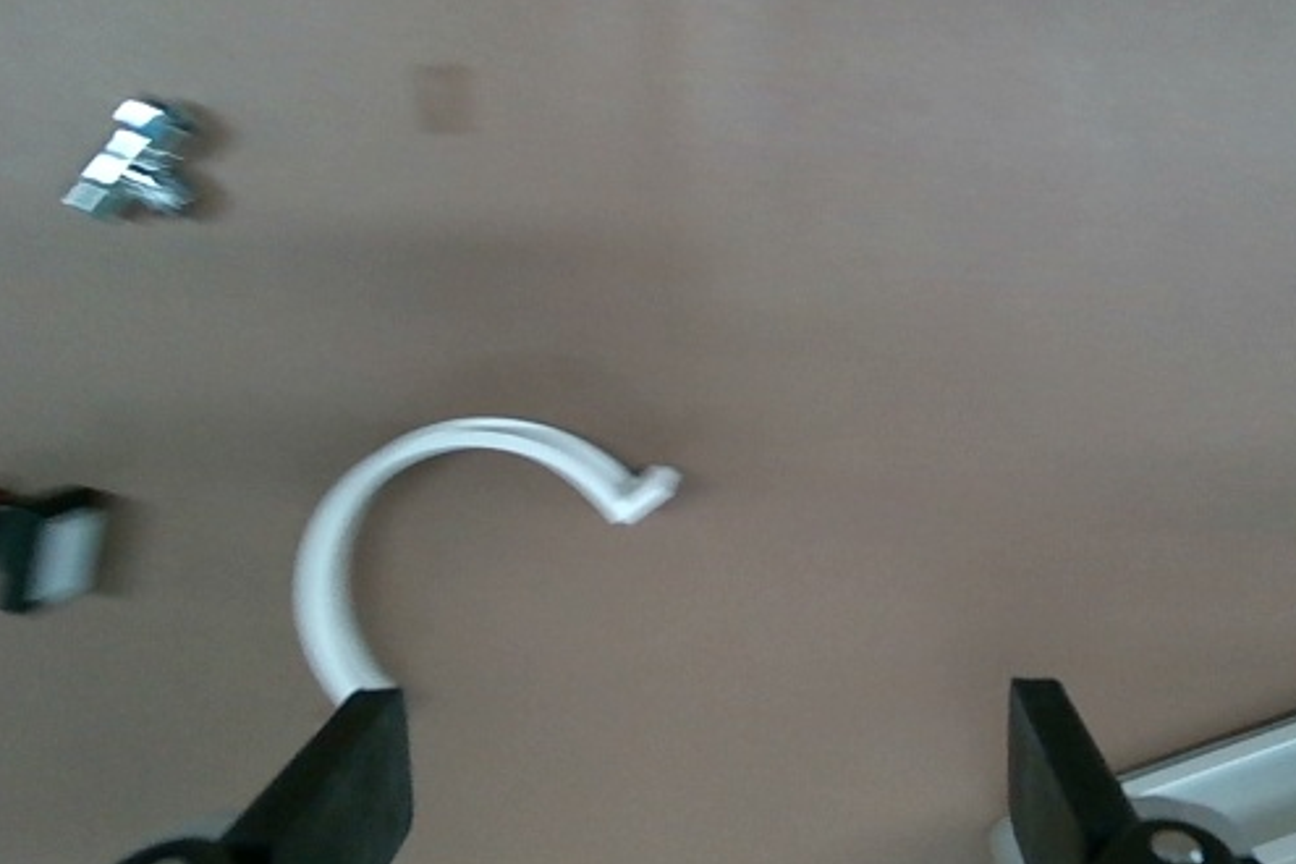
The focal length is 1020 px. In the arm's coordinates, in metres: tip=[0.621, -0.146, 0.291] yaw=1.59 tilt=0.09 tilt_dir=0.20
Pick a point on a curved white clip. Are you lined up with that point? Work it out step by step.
Curved white clip: at (422, 446)
Going straight down, the gripper lands at: (743, 339)
Gap right in the image ~ -0.144 m
Gap up in the image ~ -0.042 m
Image right, in the arm's axes = (cos(yaw), sin(yaw)) = (cos(1.59), sin(1.59)) = (-0.019, 1.000)
Image up, in the arm's axes = (-sin(yaw), cos(yaw)) = (-1.000, -0.019)
Move = gap right * image right + gap up * image up = -0.144 * (-0.019, 1.000) + (-0.042) * (-1.000, -0.019) = (0.045, -0.143) m
Target = tip + move = (0.621, -0.146) + (0.045, -0.143) = (0.666, -0.289) m
Length of the move = sqrt(0.045**2 + (-0.143)**2) = 0.150 m
Lined up (within 0.02 m)? 0.150 >= 0.02, so no
